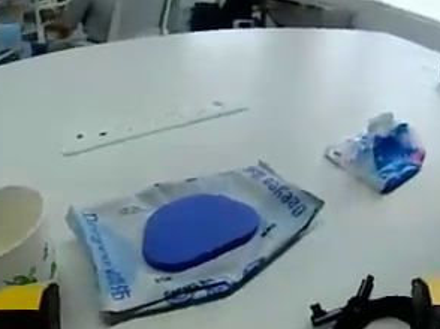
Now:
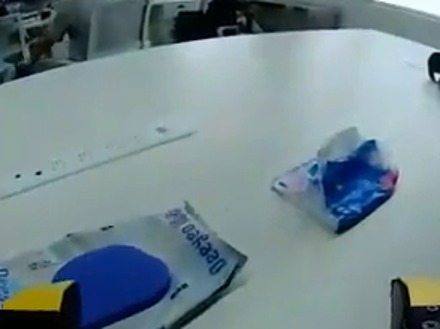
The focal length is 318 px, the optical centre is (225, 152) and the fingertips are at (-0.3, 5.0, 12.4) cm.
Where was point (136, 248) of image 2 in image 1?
[225, 196]
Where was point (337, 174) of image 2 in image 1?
[380, 147]
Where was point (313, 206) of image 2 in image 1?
[363, 171]
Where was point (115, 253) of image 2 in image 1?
[205, 200]
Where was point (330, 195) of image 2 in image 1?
[376, 162]
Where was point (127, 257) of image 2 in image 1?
[218, 203]
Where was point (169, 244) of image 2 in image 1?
[253, 193]
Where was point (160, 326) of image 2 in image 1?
[260, 257]
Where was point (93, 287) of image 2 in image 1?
[190, 229]
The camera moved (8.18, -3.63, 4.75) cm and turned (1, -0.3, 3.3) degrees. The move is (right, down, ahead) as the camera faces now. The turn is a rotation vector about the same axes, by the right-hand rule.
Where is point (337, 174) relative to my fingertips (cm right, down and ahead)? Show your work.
Same point in image 1: (380, 147)
Lens distortion: too large to triangulate
Estimated depth ≈ 33.3 cm
Right of the camera ≈ 12.3 cm
Down from the camera ≈ 2.4 cm
Offset = (right, down, depth) - fingertips = (12.3, 2.4, 33.3) - (-0.3, 5.0, 12.4) = (12.6, -2.6, 20.9) cm
Between the fingers? no
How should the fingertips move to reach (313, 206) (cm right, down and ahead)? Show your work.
Same point in image 1: (363, 171)
Lens distortion: too large to triangulate
Estimated depth ≈ 31.1 cm
Right of the camera ≈ 9.0 cm
Down from the camera ≈ 5.6 cm
Offset = (right, down, depth) - fingertips = (9.0, 5.6, 31.1) - (-0.3, 5.0, 12.4) = (9.3, 0.6, 18.7) cm
Between the fingers? no
